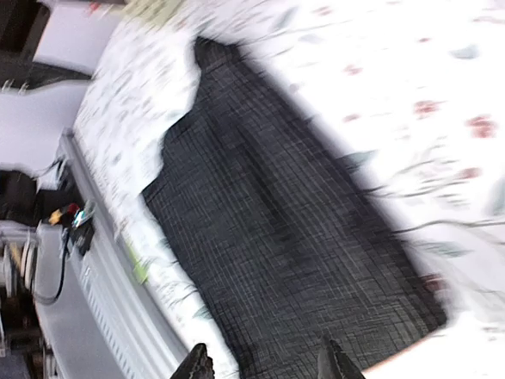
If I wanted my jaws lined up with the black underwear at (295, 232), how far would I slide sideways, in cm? right 2.1
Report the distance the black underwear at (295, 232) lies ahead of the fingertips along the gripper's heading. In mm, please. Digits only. 99
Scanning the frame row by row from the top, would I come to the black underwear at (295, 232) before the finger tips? yes
